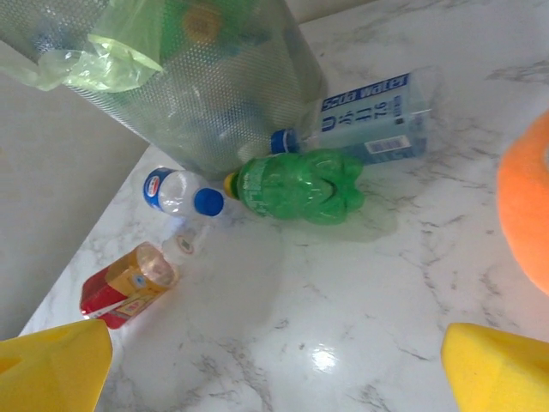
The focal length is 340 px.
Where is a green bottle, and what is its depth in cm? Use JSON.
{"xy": [301, 184], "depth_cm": 26.4}
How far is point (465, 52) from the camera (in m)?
0.314
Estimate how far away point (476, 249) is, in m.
0.220
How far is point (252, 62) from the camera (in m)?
0.305
